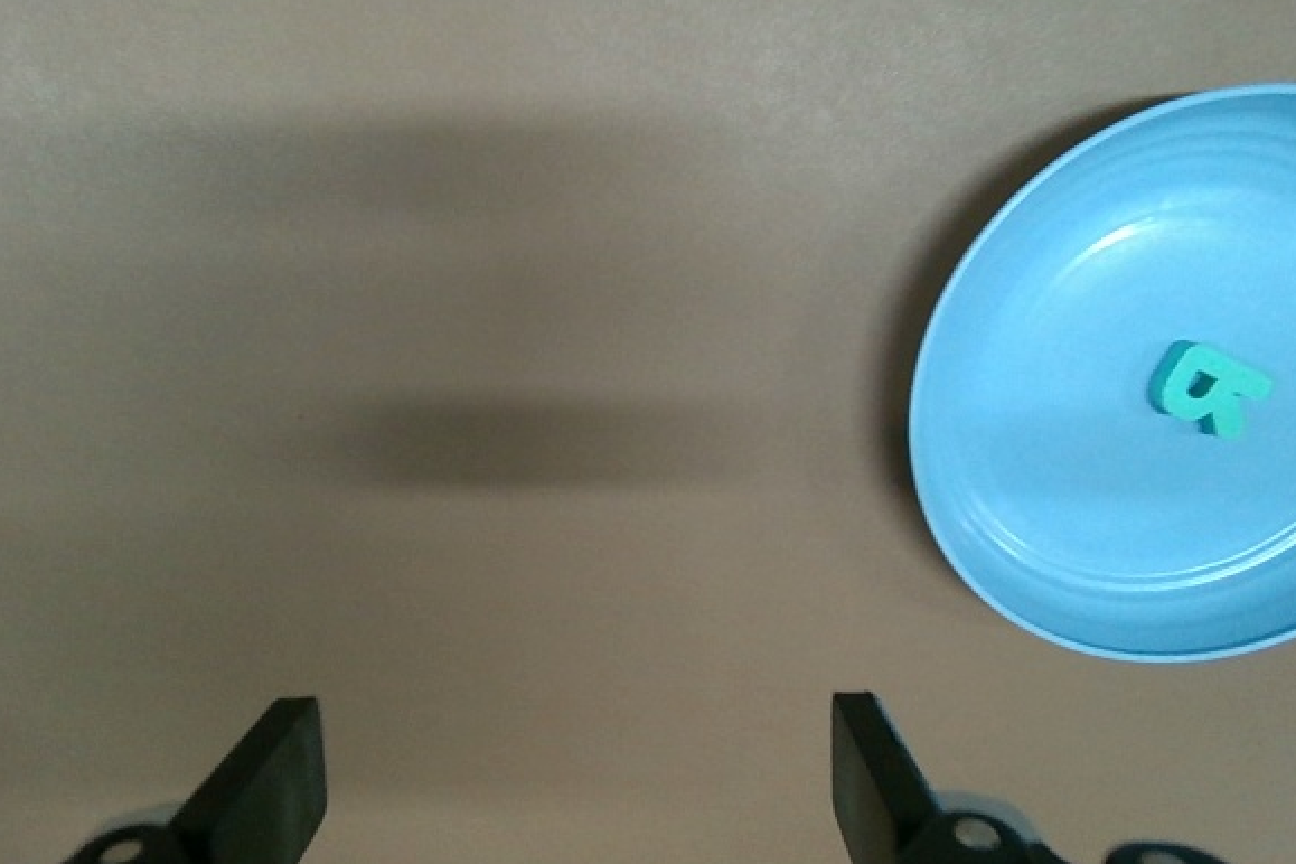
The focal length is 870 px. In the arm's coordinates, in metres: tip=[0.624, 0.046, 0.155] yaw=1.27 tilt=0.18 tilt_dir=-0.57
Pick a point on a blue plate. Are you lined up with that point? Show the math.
Blue plate: at (1131, 392)
Where the gripper would land: (621, 431)
Error right in the picture ~ 0.178 m
Error up in the picture ~ 0.016 m
Picture right, in the arm's axes = (cos(yaw), sin(yaw)) = (cos(1.27), sin(1.27)) = (0.296, 0.955)
Picture up, in the arm's axes = (-sin(yaw), cos(yaw)) = (-0.955, 0.296)
Move = error right * picture right + error up * picture up = 0.178 * (0.296, 0.955) + 0.016 * (-0.955, 0.296) = (0.037, 0.175) m
Target = tip + move = (0.624, 0.046) + (0.037, 0.175) = (0.661, 0.221) m
Distance to move = sqrt(0.037**2 + 0.175**2) = 0.179 m
Lined up (within 0.02 m)? 0.179 >= 0.02, so no
